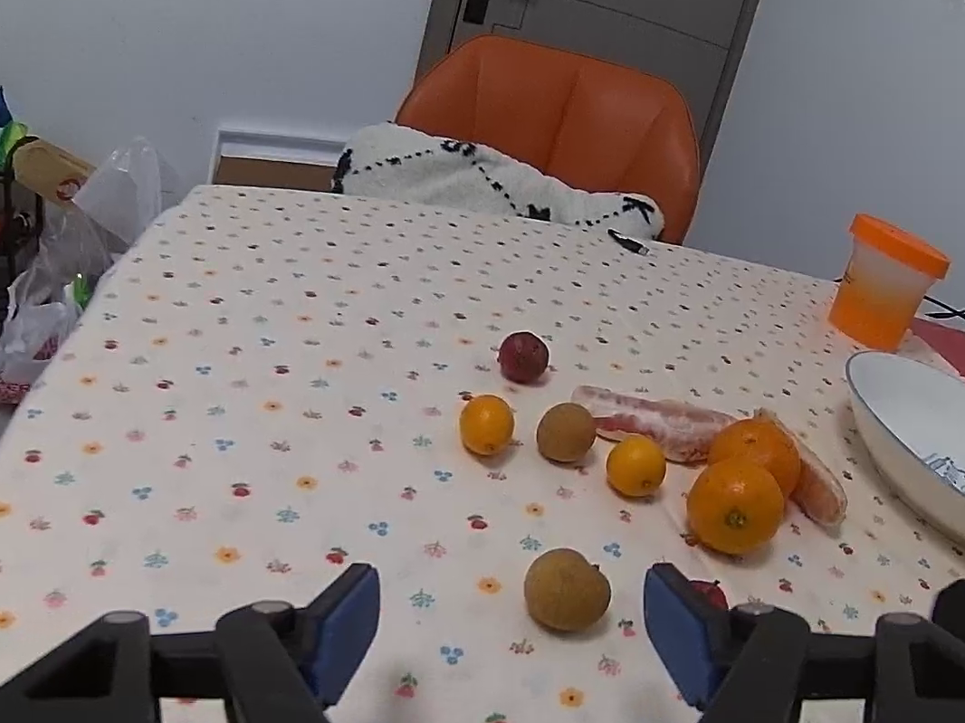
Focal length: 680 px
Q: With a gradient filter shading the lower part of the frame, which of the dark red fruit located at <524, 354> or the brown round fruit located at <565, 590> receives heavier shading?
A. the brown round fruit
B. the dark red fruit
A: A. the brown round fruit
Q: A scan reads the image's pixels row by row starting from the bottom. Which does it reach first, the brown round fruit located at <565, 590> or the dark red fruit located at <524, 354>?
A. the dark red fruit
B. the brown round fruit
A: B. the brown round fruit
